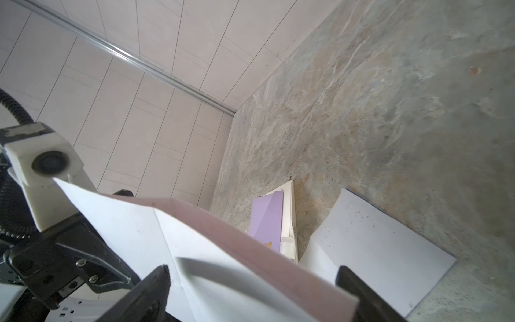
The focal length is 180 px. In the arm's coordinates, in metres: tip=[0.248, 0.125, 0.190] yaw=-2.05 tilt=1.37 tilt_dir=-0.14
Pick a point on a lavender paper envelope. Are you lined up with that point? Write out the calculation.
Lavender paper envelope: at (267, 205)
Spot straight below the gripper: (246, 276)
Offset right in the picture ≈ -0.189 m (as if seen from straight overhead; perspective puts the point's pixel right of the landing spot)
Offset up in the picture ≈ 0.195 m
Picture right, in the arm's axes = (cos(yaw), sin(yaw)) = (cos(-2.05), sin(-2.05)) = (-0.461, -0.887)
Picture up, in the arm's axes = (-sin(yaw), cos(yaw)) = (0.887, -0.461)
Move = offset right × picture right + offset up × picture up = -0.189 × (-0.461, -0.887) + 0.195 × (0.887, -0.461) = (0.260, 0.078) m
Target = tip + move = (0.248, 0.125) + (0.260, 0.078) = (0.508, 0.203) m
Length of the move = √(0.260² + 0.078²) = 0.271 m
Lined up (within 0.02 m)? 0.271 ≥ 0.02, so no
